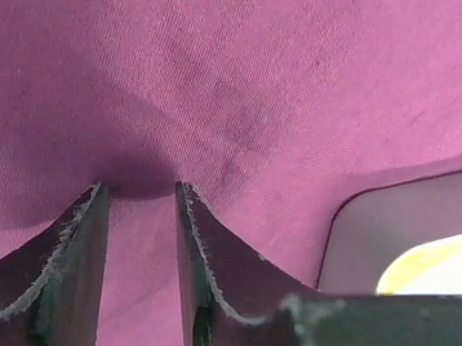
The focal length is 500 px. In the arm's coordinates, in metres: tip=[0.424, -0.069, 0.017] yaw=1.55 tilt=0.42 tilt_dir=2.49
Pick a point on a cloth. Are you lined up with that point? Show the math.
Cloth: pixel (292, 3)
Going straight down, the gripper lands at: (139, 180)
Offset right in the image ≈ 0.043 m
Offset up in the image ≈ 0.052 m
Image right, in the arm's axes = (cos(yaw), sin(yaw)) = (cos(1.55), sin(1.55)) = (0.021, 1.000)
Image up, in the arm's axes = (-sin(yaw), cos(yaw)) = (-1.000, 0.021)
Move = offset right × image right + offset up × image up = 0.043 × (0.021, 1.000) + 0.052 × (-1.000, 0.021) = (-0.051, 0.044) m
Goal = tip + move = (0.424, -0.069) + (-0.051, 0.044) = (0.373, -0.025) m
Distance to move = √((-0.051)² + 0.044²) = 0.067 m
Lined up (within 0.02 m)? 0.067 ≥ 0.02, so no
